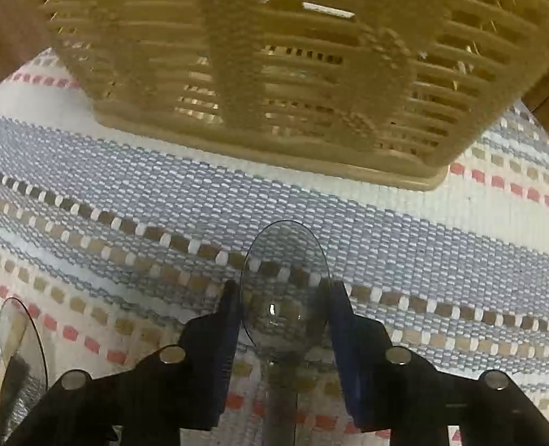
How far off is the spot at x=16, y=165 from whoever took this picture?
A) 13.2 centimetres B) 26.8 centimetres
A)
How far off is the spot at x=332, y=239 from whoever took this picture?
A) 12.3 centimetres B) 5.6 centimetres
A)
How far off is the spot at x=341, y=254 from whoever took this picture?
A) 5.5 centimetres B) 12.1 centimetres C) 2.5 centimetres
B)
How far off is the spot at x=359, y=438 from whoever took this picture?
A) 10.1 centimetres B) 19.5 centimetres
A)
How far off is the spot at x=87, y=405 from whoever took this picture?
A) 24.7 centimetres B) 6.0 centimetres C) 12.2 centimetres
B)
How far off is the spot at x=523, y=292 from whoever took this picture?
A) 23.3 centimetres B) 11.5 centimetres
B)
